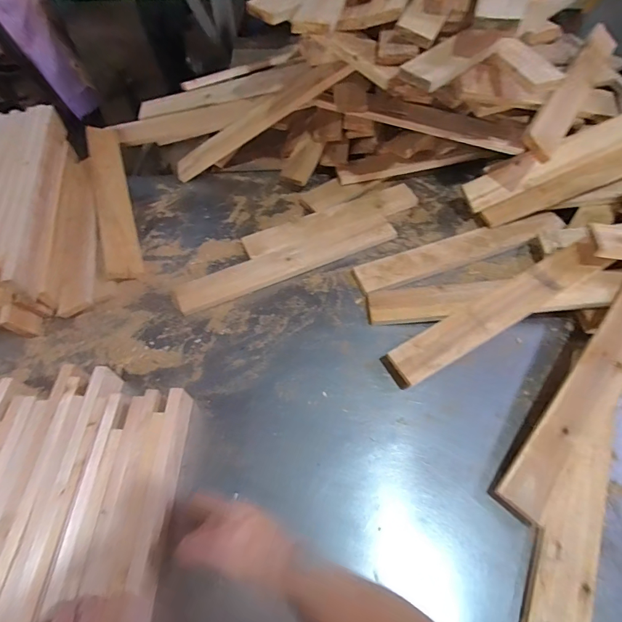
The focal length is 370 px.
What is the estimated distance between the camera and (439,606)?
0.498 meters

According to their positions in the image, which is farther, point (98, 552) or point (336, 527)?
point (336, 527)

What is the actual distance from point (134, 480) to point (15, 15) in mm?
1575

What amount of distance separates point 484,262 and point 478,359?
24.0 centimetres

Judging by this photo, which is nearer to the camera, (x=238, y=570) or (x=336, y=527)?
(x=238, y=570)

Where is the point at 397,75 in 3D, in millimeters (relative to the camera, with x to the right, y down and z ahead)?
(152, -415, 647)

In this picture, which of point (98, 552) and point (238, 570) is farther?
point (98, 552)

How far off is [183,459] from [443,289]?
569mm

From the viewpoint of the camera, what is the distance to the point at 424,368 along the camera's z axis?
63.0 centimetres

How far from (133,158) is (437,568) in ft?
5.485

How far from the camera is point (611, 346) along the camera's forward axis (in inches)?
24.35

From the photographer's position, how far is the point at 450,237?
0.830 meters

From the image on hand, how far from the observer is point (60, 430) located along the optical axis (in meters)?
0.549

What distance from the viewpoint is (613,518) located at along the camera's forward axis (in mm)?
542

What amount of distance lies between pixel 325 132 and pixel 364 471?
78.7 centimetres

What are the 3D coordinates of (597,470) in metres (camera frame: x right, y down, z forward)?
(0.440, 0.246, 0.564)

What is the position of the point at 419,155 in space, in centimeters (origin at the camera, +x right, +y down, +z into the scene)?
(27.5, -39.4, 93.0)

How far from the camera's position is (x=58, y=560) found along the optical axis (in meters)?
0.458

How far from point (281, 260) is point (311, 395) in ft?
1.009

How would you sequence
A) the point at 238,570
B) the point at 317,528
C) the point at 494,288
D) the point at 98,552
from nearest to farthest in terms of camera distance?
the point at 238,570, the point at 98,552, the point at 317,528, the point at 494,288

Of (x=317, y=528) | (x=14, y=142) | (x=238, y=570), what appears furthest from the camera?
(x=14, y=142)

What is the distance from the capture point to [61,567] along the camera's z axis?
1.492ft

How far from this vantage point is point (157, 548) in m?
0.495
